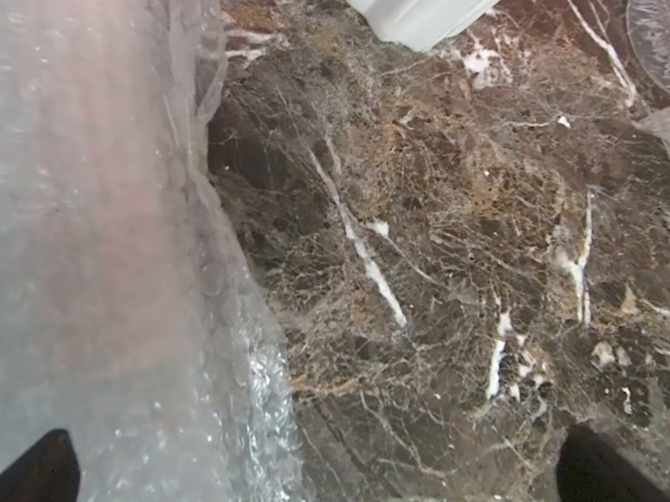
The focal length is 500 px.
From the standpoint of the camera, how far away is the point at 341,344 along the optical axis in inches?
8.82

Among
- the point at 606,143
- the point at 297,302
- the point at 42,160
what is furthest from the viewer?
the point at 606,143

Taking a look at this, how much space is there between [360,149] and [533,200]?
4.21 inches

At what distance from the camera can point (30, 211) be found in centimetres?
12.7

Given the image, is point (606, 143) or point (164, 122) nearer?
point (164, 122)

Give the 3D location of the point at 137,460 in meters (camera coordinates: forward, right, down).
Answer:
(0.140, -0.052, 0.050)

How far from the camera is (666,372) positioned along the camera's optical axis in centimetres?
30.6

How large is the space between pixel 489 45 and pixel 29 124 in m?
0.241

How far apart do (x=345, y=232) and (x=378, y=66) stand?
0.272 ft

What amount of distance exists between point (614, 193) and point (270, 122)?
21.5cm

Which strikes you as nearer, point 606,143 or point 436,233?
point 436,233

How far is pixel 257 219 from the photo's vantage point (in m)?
0.213

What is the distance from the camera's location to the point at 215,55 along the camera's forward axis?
201 mm

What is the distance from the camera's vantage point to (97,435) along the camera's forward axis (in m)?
0.133

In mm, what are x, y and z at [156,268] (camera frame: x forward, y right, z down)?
(145, -52, 4)

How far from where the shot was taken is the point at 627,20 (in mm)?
333

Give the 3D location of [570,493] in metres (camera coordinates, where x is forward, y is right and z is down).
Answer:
(0.102, 0.043, 0.041)

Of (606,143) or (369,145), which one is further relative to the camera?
(606,143)

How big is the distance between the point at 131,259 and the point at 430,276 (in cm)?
14.7

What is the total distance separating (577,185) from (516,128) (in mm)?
50

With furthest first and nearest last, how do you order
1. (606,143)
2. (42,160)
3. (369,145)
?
(606,143), (369,145), (42,160)

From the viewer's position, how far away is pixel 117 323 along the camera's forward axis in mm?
137

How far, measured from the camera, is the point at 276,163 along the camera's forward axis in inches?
8.60
